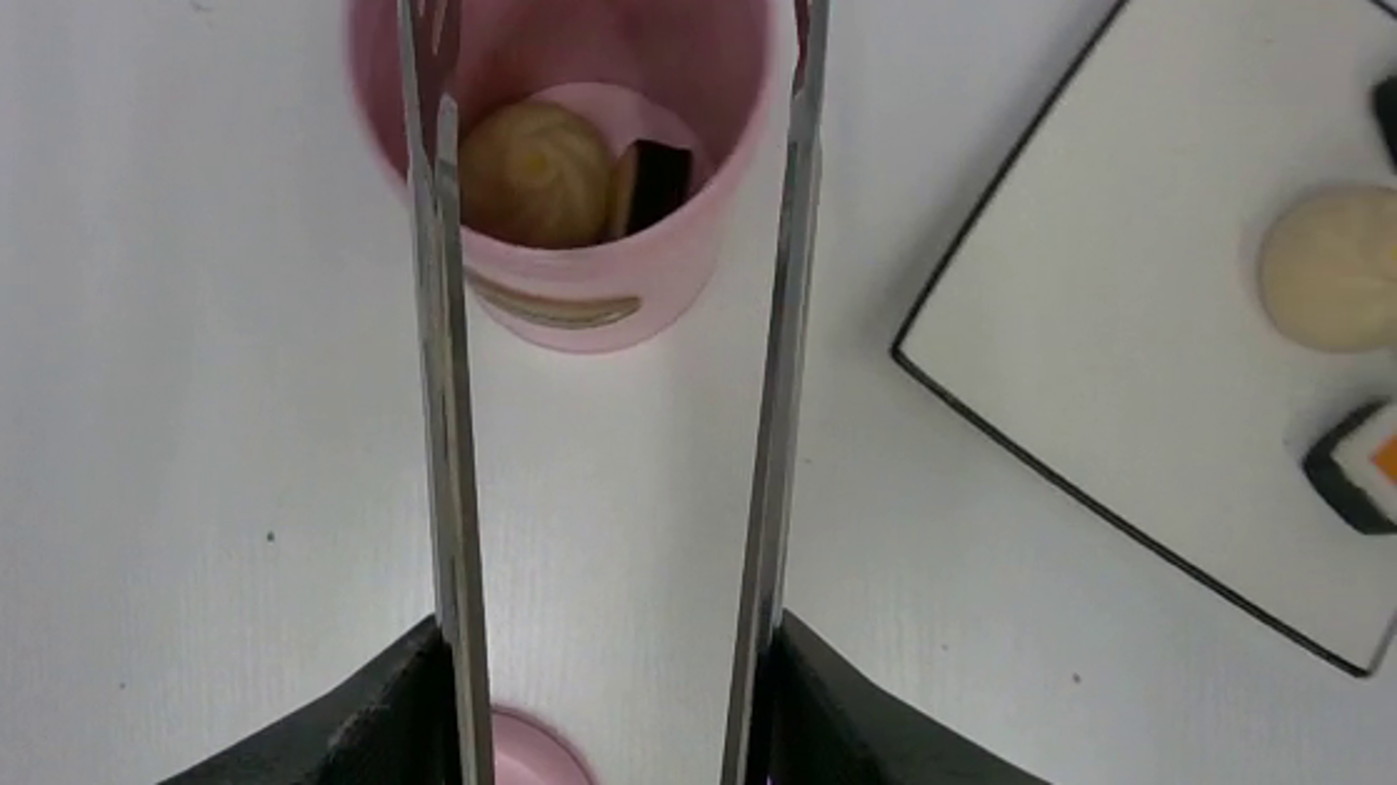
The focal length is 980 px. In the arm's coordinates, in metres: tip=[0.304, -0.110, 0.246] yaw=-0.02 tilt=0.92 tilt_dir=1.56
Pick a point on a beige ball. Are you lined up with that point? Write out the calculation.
Beige ball: pixel (531, 171)
Spot straight below the gripper: (616, 581)
Gap right in the picture ≈ -0.030 m
Gap up in the picture ≈ 0.147 m
Picture right, in the arm's axes = (cos(yaw), sin(yaw)) = (cos(-0.02), sin(-0.02)) = (1.000, -0.020)
Picture up, in the arm's axes = (-sin(yaw), cos(yaw)) = (0.020, 1.000)
Move = gap right · picture right + gap up · picture up = -0.030 · (1.000, -0.020) + 0.147 · (0.020, 1.000) = (-0.027, 0.148) m
New position = tip + move = (0.304, -0.110) + (-0.027, 0.148) = (0.277, 0.038) m
Length of the move = √((-0.027)² + 0.148²) = 0.150 m
Lined up (within 0.02 m)? 0.150 ≥ 0.02, so no
